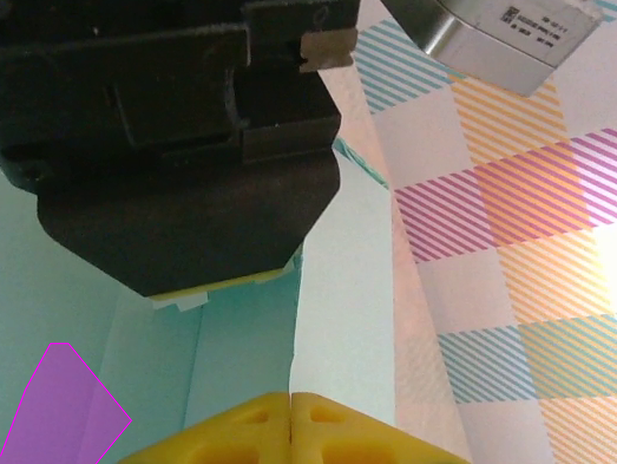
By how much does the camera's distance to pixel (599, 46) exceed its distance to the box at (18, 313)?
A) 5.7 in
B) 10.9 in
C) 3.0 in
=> B
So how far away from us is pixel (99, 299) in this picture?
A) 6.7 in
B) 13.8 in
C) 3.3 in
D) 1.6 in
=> A
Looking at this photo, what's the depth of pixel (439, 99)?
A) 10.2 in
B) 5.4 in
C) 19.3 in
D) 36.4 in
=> C
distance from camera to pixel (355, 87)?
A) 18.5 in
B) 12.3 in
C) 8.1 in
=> A
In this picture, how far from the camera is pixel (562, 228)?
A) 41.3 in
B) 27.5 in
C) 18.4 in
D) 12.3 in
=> C
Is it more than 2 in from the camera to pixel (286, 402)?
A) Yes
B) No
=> A
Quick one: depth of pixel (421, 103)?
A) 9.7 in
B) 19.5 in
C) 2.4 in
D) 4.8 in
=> B
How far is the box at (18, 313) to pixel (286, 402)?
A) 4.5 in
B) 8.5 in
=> A
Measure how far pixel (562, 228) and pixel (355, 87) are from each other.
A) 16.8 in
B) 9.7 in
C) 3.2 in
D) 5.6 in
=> B
